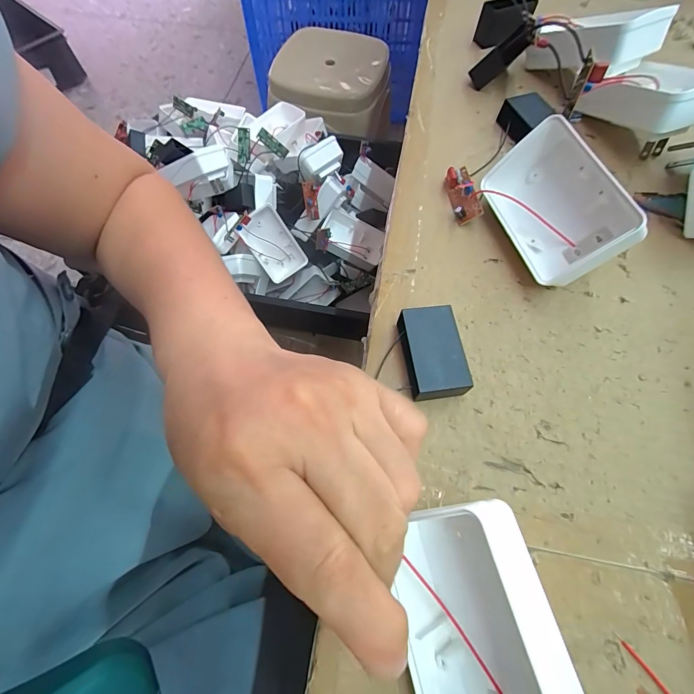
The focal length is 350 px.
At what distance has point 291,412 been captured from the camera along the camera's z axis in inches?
4.02

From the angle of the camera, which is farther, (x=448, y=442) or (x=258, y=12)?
(x=258, y=12)

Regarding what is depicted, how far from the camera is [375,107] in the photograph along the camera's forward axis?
2.970 ft

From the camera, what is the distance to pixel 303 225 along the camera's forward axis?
18.30 inches

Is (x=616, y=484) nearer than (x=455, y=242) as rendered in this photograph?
Yes

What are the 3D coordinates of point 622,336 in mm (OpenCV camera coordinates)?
(163, -6, 205)

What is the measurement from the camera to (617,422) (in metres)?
0.185

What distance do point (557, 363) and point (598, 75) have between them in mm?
194

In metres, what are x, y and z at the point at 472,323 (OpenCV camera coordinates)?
(0.075, -0.014, 0.207)

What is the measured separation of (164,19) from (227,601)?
9.279 ft

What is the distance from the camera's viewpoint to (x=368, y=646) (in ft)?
0.284

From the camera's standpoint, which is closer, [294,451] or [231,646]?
[294,451]

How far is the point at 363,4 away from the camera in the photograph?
1294 millimetres

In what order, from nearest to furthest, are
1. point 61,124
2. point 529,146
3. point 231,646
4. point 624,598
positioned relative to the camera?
point 624,598
point 61,124
point 529,146
point 231,646

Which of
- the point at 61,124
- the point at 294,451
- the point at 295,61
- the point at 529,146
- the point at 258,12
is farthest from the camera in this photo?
the point at 258,12

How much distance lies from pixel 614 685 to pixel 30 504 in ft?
1.081

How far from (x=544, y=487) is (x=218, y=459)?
0.519 feet

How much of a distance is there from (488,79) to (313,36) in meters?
0.897

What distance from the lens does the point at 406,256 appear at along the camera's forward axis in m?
0.225

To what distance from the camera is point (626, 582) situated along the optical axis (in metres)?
0.156

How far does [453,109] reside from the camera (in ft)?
0.946

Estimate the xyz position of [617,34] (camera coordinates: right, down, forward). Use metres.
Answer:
(0.189, -0.219, 0.242)

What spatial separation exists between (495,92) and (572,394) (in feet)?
0.898
